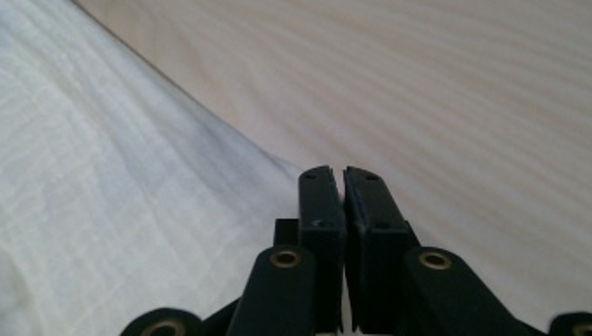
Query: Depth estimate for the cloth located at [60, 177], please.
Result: The camera is separated from the cloth located at [60, 177] by 15.4 cm.
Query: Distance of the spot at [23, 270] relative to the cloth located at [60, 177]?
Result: Measured in 3D, the distance from the cloth located at [60, 177] to the spot at [23, 270] is 3.8 cm.
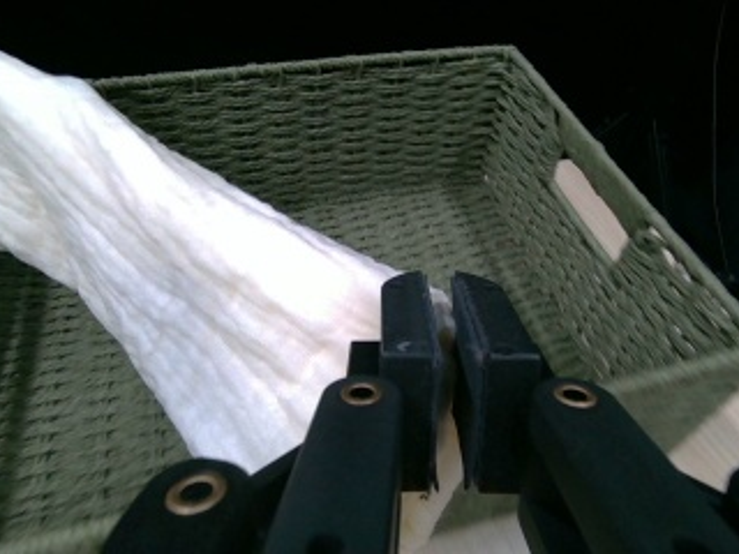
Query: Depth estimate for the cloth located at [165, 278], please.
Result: The camera is separated from the cloth located at [165, 278] by 14.3 cm.
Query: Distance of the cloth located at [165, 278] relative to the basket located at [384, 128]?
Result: Measured in 3D, the distance from the basket located at [384, 128] to the cloth located at [165, 278] is 26.3 cm.
